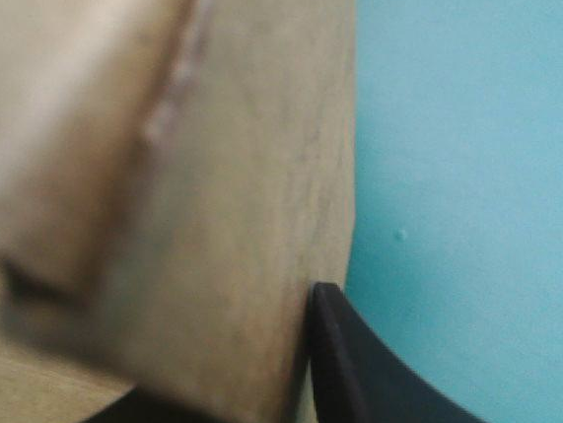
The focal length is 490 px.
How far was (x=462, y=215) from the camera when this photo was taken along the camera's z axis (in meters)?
0.237

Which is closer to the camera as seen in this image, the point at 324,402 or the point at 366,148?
the point at 324,402

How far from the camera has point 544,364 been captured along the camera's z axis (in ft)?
0.757

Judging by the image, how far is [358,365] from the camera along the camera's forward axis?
83mm

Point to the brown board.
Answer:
(162, 173)

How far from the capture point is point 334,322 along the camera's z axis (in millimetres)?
98

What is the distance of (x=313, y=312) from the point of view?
112 millimetres

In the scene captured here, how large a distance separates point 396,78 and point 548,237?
104mm

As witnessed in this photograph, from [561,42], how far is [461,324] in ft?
0.466

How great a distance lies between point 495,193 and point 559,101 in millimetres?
52

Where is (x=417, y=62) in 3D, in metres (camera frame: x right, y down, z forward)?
(0.068, -0.074, 0.241)

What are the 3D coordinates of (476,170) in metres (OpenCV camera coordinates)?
(0.094, -0.020, 0.236)

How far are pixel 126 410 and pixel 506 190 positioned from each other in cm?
21.3

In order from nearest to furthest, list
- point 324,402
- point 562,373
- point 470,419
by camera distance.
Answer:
1. point 470,419
2. point 324,402
3. point 562,373

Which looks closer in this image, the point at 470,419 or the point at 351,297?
the point at 470,419

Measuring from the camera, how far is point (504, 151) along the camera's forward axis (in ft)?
0.770

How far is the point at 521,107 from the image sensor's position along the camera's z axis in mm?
233

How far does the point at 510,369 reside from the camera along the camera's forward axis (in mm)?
233
